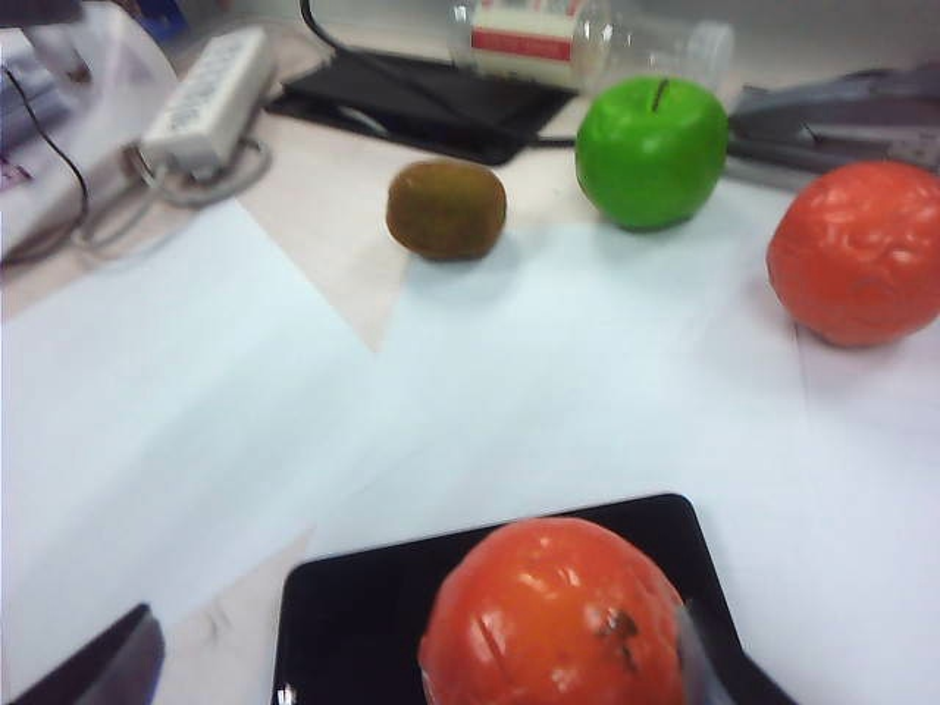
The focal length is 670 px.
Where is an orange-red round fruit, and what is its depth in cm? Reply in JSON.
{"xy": [854, 256], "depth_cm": 25.8}
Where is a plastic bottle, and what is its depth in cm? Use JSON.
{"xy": [579, 44], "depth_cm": 45.4}
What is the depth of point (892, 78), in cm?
33.9
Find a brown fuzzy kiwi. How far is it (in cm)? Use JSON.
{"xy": [445, 213], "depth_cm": 36.9}
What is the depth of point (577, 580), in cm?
17.8
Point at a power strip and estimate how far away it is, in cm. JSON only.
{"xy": [194, 135], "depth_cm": 49.5}
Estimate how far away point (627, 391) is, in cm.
31.3
